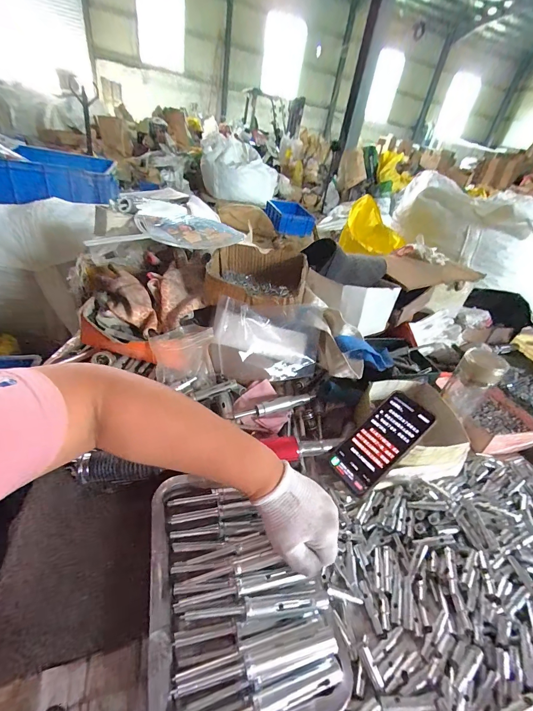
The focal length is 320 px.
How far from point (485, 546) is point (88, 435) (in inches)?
19.74

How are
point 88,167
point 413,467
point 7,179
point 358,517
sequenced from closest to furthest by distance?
point 358,517 → point 413,467 → point 7,179 → point 88,167

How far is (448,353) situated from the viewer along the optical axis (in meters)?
0.77

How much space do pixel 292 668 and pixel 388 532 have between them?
0.20 meters

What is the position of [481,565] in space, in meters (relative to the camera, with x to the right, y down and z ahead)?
(0.264, 0.257, 0.375)

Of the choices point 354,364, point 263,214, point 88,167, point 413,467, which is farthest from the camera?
point 263,214

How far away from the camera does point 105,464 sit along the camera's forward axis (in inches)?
16.36

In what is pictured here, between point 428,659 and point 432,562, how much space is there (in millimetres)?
99

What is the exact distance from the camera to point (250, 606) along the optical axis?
12.01 inches

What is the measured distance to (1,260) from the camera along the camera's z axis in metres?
0.93

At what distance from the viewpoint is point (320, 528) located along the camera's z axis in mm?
317

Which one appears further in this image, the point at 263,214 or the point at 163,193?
the point at 263,214

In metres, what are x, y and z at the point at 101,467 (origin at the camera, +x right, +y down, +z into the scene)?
(-0.217, 0.148, 0.414)

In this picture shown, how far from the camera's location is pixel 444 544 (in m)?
0.40

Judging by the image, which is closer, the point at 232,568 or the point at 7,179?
the point at 232,568

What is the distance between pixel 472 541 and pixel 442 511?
4.7 cm

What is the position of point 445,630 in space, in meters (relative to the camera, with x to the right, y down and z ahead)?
(0.199, 0.304, 0.337)

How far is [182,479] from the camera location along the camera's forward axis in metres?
0.42

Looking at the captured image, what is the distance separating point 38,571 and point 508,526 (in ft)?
1.95

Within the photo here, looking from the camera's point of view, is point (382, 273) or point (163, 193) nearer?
point (382, 273)

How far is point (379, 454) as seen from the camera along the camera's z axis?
1.482ft

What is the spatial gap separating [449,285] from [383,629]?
0.76 m

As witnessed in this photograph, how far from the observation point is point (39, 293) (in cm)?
96.5
